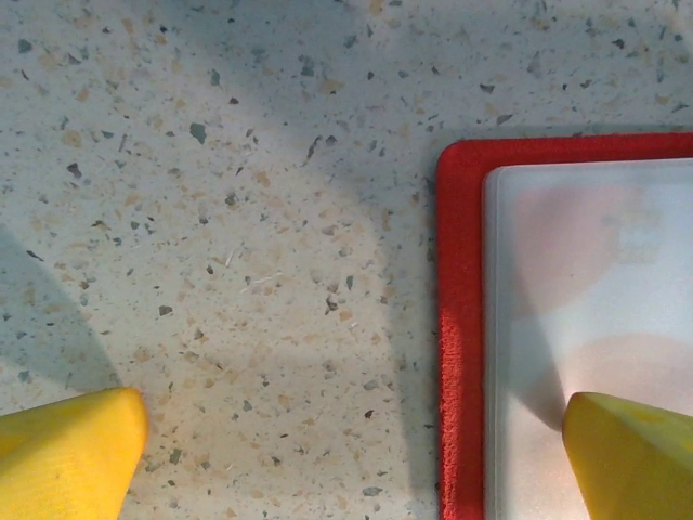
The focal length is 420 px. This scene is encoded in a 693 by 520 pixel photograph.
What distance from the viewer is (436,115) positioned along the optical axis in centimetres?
9.2

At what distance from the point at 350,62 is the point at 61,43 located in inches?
2.38

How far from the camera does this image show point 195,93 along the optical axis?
8.9 cm

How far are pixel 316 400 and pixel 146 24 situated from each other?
9.0 centimetres

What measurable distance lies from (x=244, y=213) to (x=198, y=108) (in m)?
0.024

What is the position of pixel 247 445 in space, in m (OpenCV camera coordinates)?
(-0.023, 0.044, 0.099)

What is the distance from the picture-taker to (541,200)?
0.281 ft

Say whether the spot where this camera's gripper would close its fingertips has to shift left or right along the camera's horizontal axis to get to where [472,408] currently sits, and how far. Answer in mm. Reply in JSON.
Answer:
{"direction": "right", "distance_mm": 28}

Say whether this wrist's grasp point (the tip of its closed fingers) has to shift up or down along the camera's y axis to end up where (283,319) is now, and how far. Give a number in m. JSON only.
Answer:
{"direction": "up", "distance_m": 0.021}

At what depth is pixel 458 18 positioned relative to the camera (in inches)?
3.55

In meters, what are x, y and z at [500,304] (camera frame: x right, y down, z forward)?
(0.033, 0.010, 0.090)

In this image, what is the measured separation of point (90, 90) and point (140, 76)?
1.1 centimetres

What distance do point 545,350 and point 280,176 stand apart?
0.224 feet

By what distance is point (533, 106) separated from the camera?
0.305 ft

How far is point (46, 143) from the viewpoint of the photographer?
0.292 ft

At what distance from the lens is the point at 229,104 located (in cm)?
9.0

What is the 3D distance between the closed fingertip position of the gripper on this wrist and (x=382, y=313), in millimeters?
23

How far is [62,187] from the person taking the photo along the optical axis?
0.090 meters

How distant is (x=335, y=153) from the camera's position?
92 millimetres

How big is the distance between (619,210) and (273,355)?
81mm

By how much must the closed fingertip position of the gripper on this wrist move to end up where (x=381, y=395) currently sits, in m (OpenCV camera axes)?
(0.007, -0.002, 0.006)

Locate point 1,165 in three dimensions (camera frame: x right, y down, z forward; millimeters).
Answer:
(-74, -20, 89)
